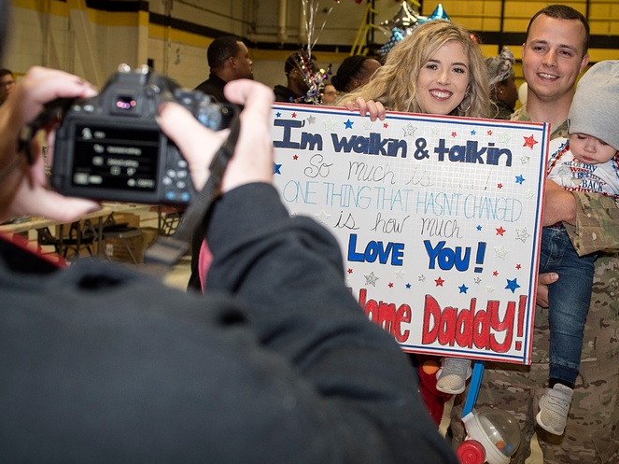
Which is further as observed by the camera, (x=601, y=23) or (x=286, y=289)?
(x=601, y=23)

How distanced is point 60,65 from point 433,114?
9006 millimetres

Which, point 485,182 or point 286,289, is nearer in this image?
point 286,289

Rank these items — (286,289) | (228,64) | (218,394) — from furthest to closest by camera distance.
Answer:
(228,64), (286,289), (218,394)

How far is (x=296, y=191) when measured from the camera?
226 centimetres

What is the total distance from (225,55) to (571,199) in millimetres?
3032

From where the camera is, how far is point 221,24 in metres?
14.3

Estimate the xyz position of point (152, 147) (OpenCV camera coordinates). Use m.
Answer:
(-0.17, -0.10, 0.84)

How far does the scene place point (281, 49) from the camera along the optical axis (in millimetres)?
15003

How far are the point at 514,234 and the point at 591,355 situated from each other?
48 cm

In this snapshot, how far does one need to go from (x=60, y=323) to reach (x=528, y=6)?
12980 millimetres

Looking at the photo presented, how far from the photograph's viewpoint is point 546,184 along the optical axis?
224cm

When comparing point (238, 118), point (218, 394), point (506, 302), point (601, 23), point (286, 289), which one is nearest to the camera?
point (218, 394)

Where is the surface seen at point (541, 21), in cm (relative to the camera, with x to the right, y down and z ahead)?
(79, -72, 248)

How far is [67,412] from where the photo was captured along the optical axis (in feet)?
1.53

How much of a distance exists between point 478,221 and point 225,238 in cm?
158

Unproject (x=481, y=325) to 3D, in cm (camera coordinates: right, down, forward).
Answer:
(51, 27, 218)

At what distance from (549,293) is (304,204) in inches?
32.0

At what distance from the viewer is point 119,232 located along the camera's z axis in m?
6.51

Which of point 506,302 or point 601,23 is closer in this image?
point 506,302

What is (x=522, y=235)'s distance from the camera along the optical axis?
2160 millimetres

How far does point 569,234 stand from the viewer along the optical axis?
223 cm

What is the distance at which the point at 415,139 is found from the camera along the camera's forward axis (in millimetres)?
2200
